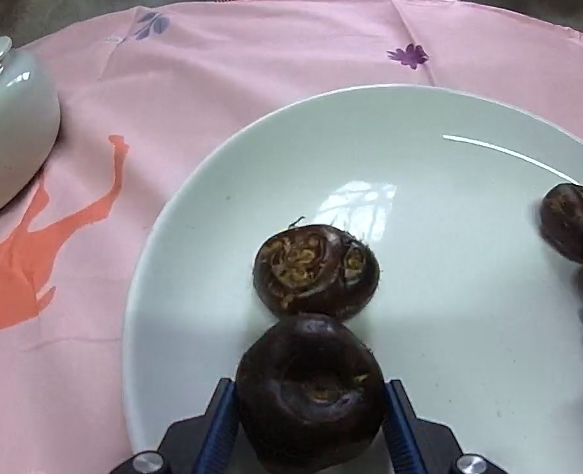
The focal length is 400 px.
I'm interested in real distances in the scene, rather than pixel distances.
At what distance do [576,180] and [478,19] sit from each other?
249mm

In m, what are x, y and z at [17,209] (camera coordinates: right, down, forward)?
(-0.160, -0.021, 0.195)

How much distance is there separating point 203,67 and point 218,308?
0.184m

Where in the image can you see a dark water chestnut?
[310,401]

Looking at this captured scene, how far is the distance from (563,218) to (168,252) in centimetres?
17.0

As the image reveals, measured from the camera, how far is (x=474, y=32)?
1.000 feet

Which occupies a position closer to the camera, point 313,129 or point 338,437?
point 338,437

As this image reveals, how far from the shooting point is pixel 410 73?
0.250 meters

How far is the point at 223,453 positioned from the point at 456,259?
0.398 feet

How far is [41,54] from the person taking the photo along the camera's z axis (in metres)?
0.316

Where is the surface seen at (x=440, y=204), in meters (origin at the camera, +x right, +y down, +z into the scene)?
(0.069, -0.016, 0.177)

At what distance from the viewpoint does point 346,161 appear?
18.6 centimetres

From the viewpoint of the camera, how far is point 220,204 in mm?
157

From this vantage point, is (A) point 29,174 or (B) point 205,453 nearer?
(B) point 205,453

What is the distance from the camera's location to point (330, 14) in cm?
31.3

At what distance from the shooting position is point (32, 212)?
18.9 centimetres

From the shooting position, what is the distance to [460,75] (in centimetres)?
25.1

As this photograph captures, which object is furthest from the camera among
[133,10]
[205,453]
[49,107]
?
[133,10]

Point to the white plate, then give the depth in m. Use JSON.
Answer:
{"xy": [472, 147], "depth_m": 0.192}
